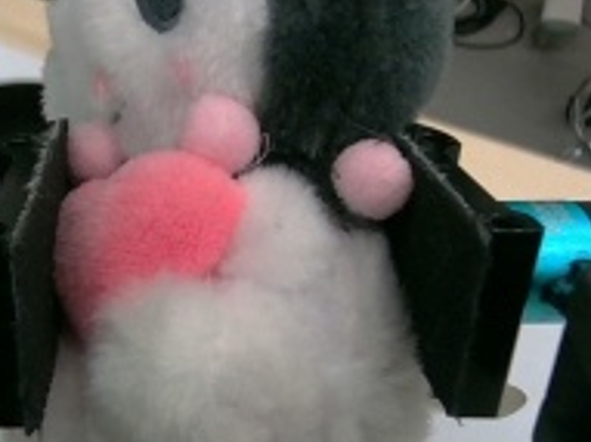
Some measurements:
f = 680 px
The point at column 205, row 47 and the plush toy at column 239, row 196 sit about 2.1 cm from each other.
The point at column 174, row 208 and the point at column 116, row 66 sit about 2.4 cm from each other.
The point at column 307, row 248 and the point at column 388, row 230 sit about 1.9 cm from each other.
